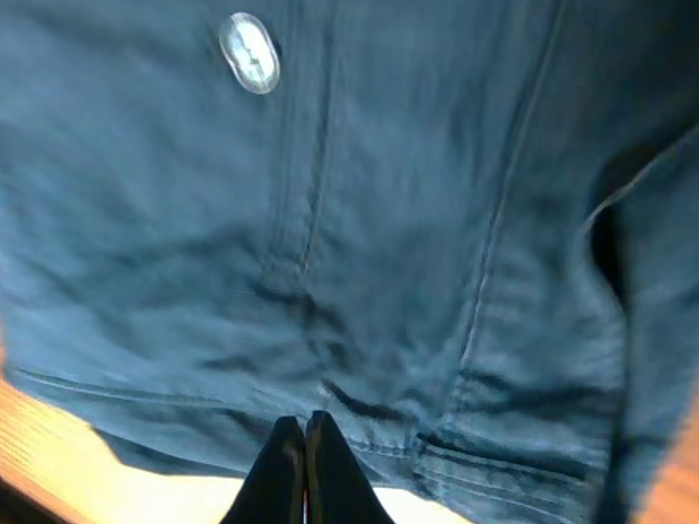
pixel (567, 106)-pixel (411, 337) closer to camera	Pixel (567, 106).
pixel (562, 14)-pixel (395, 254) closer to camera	Pixel (562, 14).
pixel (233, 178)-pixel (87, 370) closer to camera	Pixel (233, 178).
